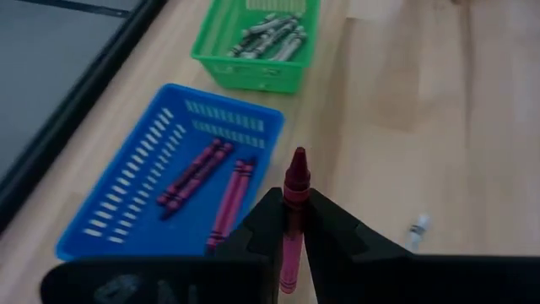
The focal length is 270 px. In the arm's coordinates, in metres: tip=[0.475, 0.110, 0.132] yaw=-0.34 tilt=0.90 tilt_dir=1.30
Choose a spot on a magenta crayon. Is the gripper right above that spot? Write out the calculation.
Magenta crayon: at (293, 212)
Where the gripper would land: (297, 201)
Gap right in the image: about -0.001 m
Gap up in the image: about -0.009 m
Image right, in the arm's axes = (cos(yaw), sin(yaw)) = (cos(-0.34), sin(-0.34)) = (0.943, -0.333)
Image up, in the arm's axes = (-sin(yaw), cos(yaw)) = (0.333, 0.943)
Move = gap right * image right + gap up * image up = -0.001 * (0.943, -0.333) + (-0.009) * (0.333, 0.943) = (-0.004, -0.008) m
Goal = tip + move = (0.475, 0.110) + (-0.004, -0.008) = (0.471, 0.102) m
Length of the move = sqrt((-0.004)^2 + (-0.008)^2) = 0.009 m
Lined up (within 0.02 m)? 0.009 < 0.02, so yes
